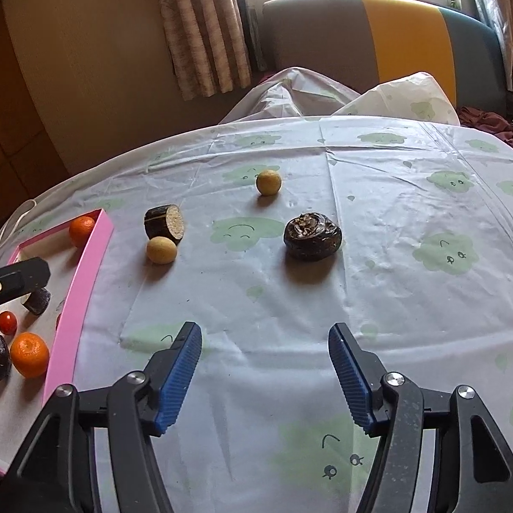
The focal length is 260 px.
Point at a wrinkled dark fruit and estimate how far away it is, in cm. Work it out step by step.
Pixel: (312, 237)
Edges: (284, 242), (341, 231)
Size in the image = sqrt((341 - 284)^2 + (242 - 231)^2) = 58 px
Physical size ≈ 4.4 cm
Depth = focal length * physical size / size in the image = 260 * 4.4 / 58 = 19.7 cm
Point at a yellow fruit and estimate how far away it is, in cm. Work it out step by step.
Pixel: (161, 250)
Edges: (161, 237), (161, 265)
Size in the image = 265 - 237 = 28 px
Physical size ≈ 2.4 cm
Depth = focal length * physical size / size in the image = 260 * 2.4 / 28 = 22.3 cm
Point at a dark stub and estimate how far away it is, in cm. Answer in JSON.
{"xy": [165, 224], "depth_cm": 21.9}
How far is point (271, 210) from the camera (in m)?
0.243
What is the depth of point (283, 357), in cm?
14.8
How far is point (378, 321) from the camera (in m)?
0.151
